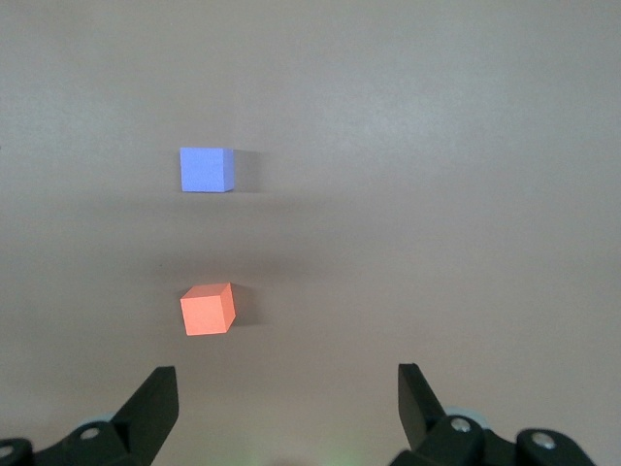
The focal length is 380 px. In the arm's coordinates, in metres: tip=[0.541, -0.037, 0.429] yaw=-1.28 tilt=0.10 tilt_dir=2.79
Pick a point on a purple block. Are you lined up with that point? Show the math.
Purple block: pixel (206, 171)
Where the gripper would land: (319, 218)
Gap right in the picture: about -0.154 m
Gap up in the picture: about 0.076 m
Picture right, in the arm's axes = (cos(yaw), sin(yaw)) = (cos(-1.28), sin(-1.28)) = (0.287, -0.958)
Picture up, in the arm's axes = (-sin(yaw), cos(yaw)) = (0.958, 0.287)
Move = gap right * picture right + gap up * picture up = -0.154 * (0.287, -0.958) + 0.076 * (0.958, 0.287) = (0.029, 0.169) m
Goal = tip + move = (0.541, -0.037) + (0.029, 0.169) = (0.570, 0.132) m
Distance to move = sqrt(0.029^2 + 0.169^2) = 0.171 m
Lined up (within 0.02 m)? 0.171 >= 0.02, so no
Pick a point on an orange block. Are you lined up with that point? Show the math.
Orange block: pixel (206, 310)
Where the gripper would land: (319, 218)
Gap right in the picture: about -0.169 m
Gap up in the picture: about -0.129 m
Picture right, in the arm's axes = (cos(yaw), sin(yaw)) = (cos(-1.28), sin(-1.28)) = (0.287, -0.958)
Picture up, in the arm's axes = (-sin(yaw), cos(yaw)) = (0.958, 0.287)
Move = gap right * picture right + gap up * picture up = -0.169 * (0.287, -0.958) + (-0.129) * (0.958, 0.287) = (-0.172, 0.125) m
Goal = tip + move = (0.541, -0.037) + (-0.172, 0.125) = (0.369, 0.088) m
Distance to move = sqrt((-0.172)^2 + 0.125^2) = 0.213 m
Lined up (within 0.02 m)? 0.213 >= 0.02, so no
